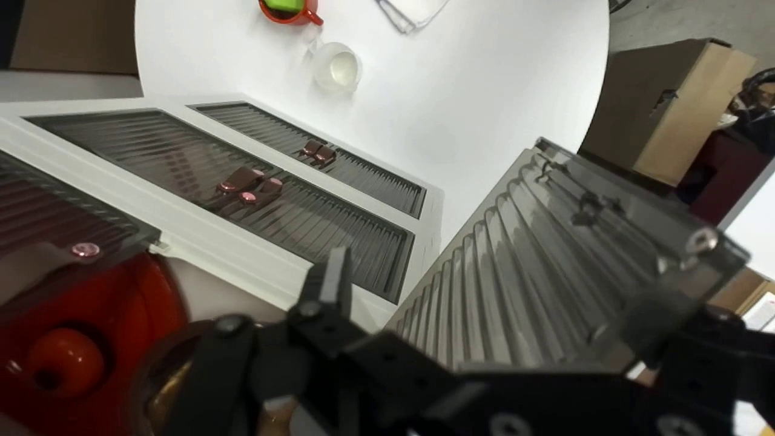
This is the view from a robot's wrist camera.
[INFO] depth at the round knob: 40.3 centimetres
[INFO] the round knob_width: 6.5 centimetres
